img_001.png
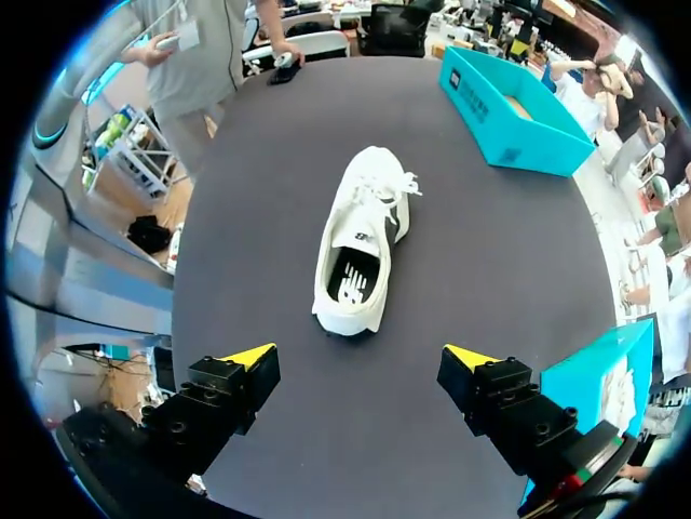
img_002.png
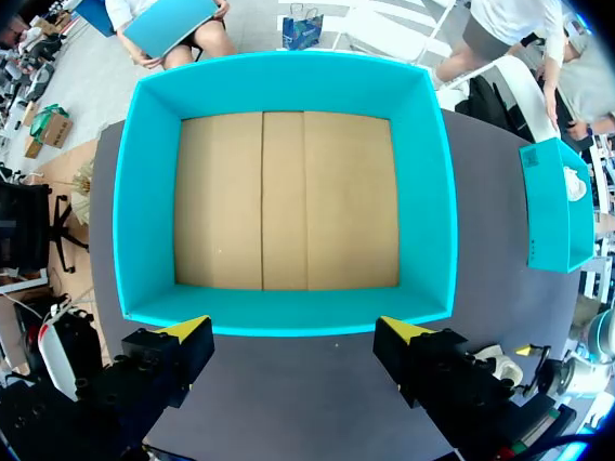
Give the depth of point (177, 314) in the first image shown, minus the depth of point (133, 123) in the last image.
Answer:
11.4 cm.
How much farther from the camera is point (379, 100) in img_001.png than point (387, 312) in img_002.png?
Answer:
22.2 cm.
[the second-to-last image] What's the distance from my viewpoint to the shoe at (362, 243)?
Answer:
Roughly 24.2 cm.
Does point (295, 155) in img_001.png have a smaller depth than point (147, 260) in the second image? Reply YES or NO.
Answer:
NO.
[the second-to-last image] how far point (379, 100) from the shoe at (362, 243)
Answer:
Roughly 44.0 cm.
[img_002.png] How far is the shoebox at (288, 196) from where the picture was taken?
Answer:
Roughly 33.1 cm.
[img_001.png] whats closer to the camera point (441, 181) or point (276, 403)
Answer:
Point (276, 403).
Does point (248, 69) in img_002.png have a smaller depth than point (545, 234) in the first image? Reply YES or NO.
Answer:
YES.
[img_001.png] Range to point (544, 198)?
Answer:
Roughly 36.1 cm.
